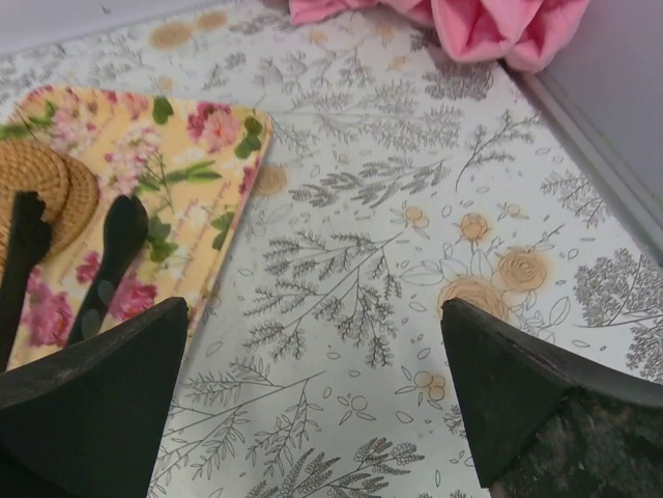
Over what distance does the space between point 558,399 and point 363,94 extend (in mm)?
311

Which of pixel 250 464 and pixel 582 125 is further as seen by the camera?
pixel 582 125

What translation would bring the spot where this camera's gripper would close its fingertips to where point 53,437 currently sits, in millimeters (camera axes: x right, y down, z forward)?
(-41, 12, -76)

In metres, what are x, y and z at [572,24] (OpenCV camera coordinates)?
(0.176, -0.164, 0.332)

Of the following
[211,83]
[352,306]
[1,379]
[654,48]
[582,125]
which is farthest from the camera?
[211,83]

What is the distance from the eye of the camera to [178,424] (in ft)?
0.771

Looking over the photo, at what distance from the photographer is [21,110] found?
347mm

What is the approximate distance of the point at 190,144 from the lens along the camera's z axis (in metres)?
0.331

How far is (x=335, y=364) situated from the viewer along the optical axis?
9.74 inches

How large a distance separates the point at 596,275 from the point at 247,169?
232 millimetres

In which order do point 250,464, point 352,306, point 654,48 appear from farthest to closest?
point 654,48 > point 352,306 > point 250,464

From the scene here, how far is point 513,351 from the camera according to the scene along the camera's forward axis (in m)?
0.098

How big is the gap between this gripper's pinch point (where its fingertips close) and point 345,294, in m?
0.120

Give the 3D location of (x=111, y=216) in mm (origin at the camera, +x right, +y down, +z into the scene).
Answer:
(-123, -18, 244)

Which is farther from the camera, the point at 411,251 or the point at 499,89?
the point at 499,89

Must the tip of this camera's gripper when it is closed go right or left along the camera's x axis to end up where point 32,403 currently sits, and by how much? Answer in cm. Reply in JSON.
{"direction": "left", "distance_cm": 4.1}

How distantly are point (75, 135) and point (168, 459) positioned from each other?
0.257m

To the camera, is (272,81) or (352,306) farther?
(272,81)

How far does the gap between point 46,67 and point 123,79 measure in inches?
3.22

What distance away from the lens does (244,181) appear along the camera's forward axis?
31.0 cm

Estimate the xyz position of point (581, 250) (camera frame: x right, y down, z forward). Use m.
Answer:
(0.151, 0.001, 0.275)

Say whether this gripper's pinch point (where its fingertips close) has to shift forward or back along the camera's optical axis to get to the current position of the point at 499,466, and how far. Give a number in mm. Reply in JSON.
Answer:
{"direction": "back", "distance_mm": 45}

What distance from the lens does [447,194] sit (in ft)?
0.988

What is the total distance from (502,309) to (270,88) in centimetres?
24.3

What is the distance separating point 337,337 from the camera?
25.5 centimetres

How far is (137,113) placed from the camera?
34.8 centimetres

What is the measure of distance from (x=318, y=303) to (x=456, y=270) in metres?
0.085
